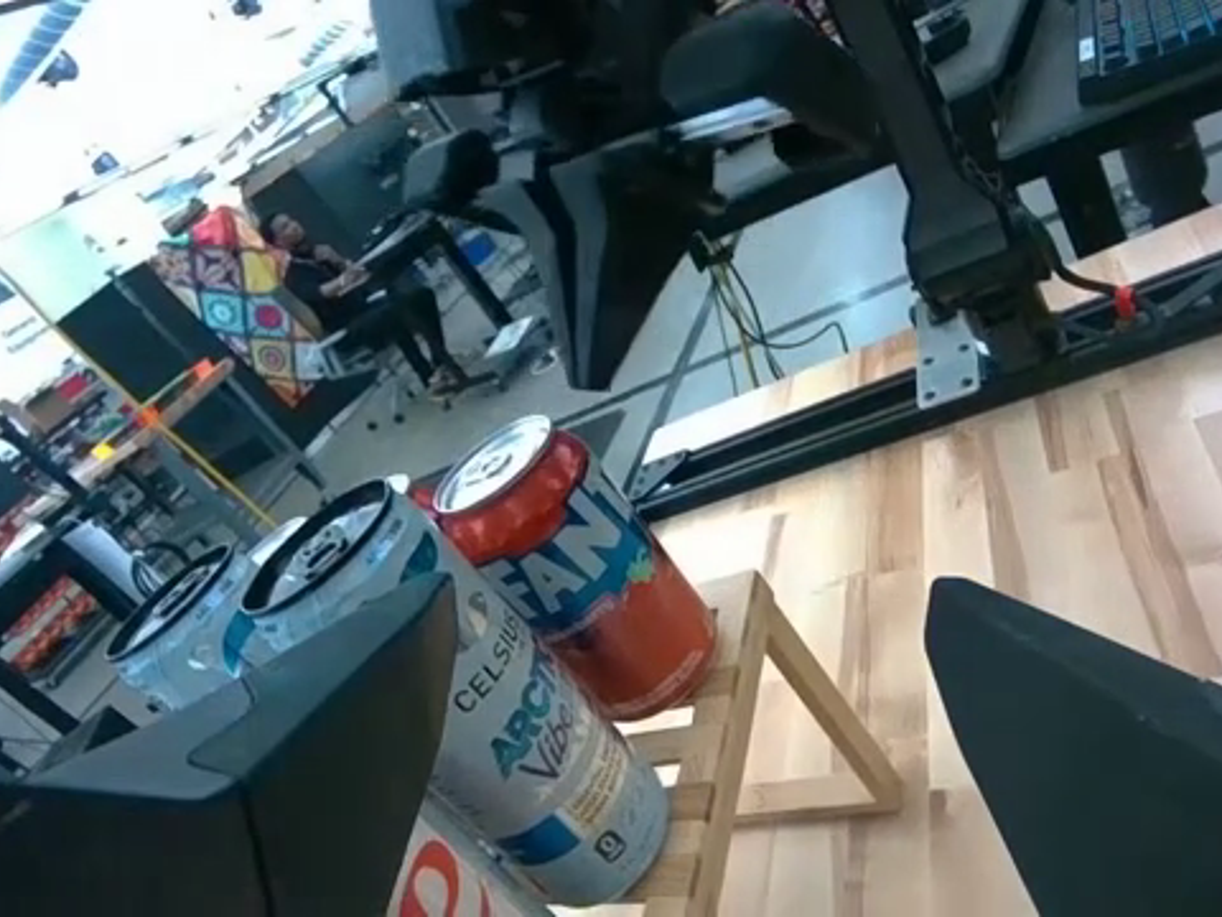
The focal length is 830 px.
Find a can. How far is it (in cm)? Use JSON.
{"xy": [535, 513], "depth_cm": 28.7}
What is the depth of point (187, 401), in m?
4.002
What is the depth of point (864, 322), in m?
2.666
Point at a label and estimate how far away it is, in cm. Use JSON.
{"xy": [563, 582], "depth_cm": 29.8}
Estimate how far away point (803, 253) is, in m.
3.453
